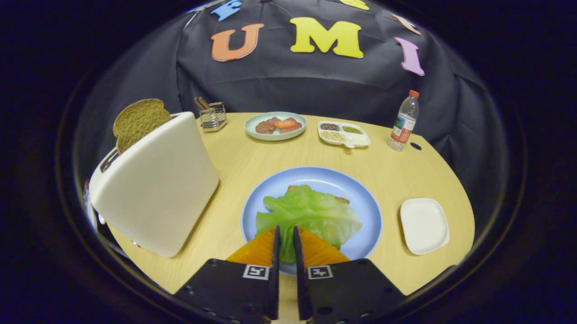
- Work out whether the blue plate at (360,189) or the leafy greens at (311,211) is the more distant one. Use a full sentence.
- Of the blue plate at (360,189) and the leafy greens at (311,211), the one with the larger depth is the blue plate.
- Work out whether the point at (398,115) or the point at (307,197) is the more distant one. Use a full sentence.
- Of the point at (398,115) and the point at (307,197), the one with the larger depth is the point at (398,115).
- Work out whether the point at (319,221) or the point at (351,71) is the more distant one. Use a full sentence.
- Of the point at (319,221) and the point at (351,71), the one with the larger depth is the point at (351,71).
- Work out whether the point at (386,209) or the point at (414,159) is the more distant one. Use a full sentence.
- Of the point at (386,209) and the point at (414,159), the one with the larger depth is the point at (414,159).
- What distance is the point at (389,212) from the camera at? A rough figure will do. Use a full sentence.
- The distance from the camera to the point at (389,212) is 202 millimetres.
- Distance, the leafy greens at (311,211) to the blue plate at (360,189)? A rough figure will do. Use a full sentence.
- The vector from the leafy greens at (311,211) to the blue plate at (360,189) has a length of 103 millimetres.
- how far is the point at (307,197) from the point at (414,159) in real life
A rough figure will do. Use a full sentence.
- The real-world distance between the point at (414,159) and the point at (307,197) is approximately 408 millimetres.
